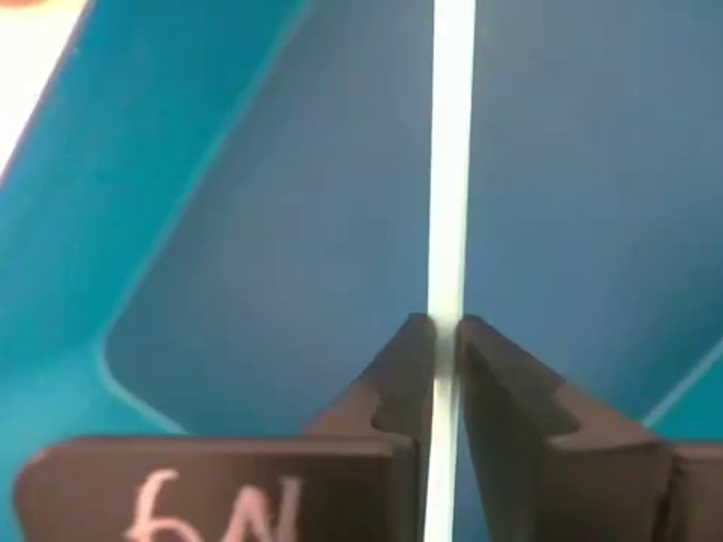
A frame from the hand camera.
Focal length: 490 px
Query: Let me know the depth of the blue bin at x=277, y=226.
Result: 16.0 cm
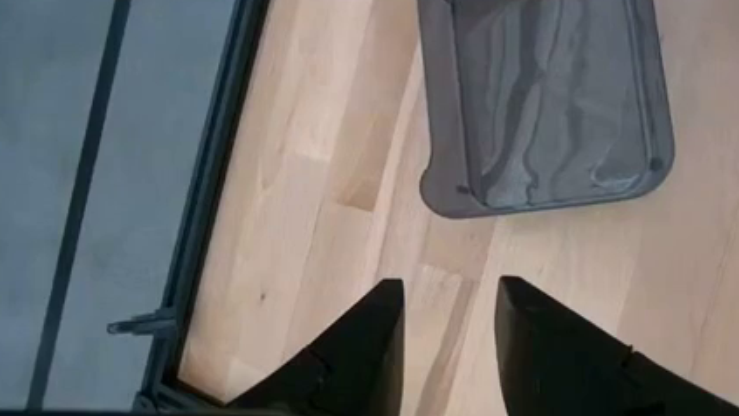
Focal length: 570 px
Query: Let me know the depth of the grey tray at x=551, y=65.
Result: 38.5 cm
